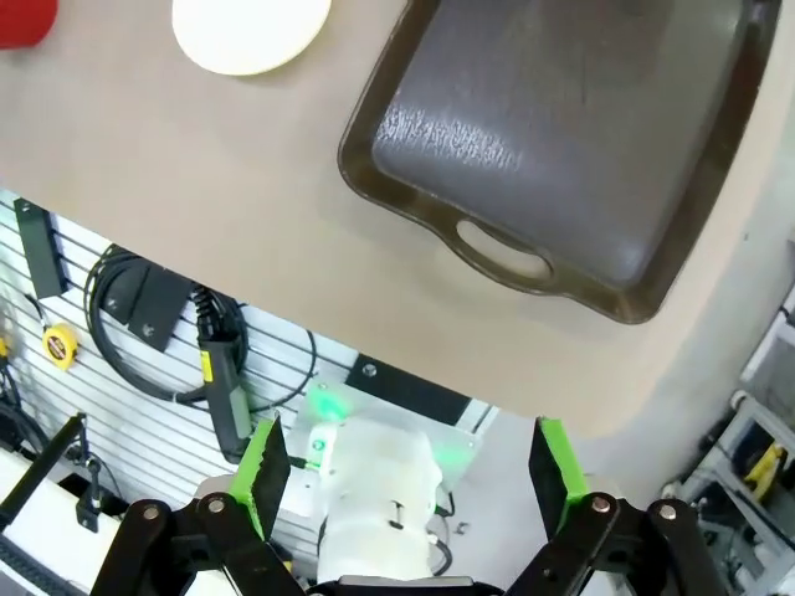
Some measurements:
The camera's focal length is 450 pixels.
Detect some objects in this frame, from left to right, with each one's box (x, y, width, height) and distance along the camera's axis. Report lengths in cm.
- yellow tape measure: [25, 294, 53, 77]; 52.8 cm
- white round plate: [173, 0, 159, 76]; 24.6 cm
- brown rectangular tray: [339, 0, 439, 324]; 31.8 cm
- gray metal cart: [676, 288, 119, 308]; 137.3 cm

